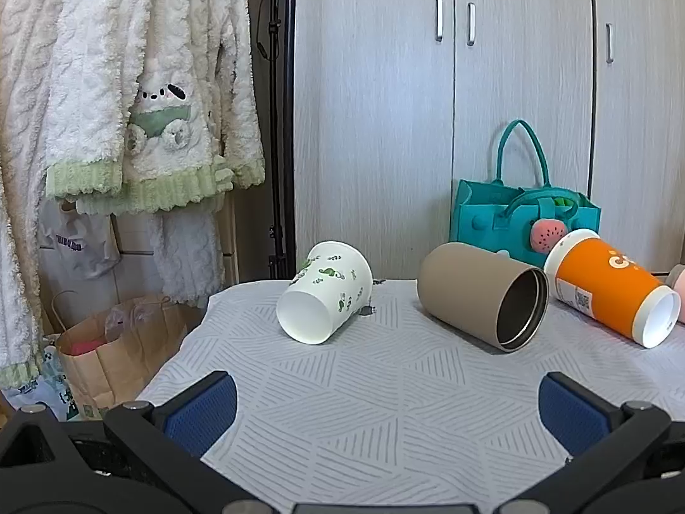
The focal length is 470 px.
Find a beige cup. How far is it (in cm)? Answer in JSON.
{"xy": [490, 295], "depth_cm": 37.2}
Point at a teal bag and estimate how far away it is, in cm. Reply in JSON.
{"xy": [494, 216], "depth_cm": 86.9}
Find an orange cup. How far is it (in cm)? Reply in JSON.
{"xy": [589, 276], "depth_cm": 43.7}
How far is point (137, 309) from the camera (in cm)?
100.7
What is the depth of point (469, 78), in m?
0.98
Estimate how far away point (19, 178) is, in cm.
66.6
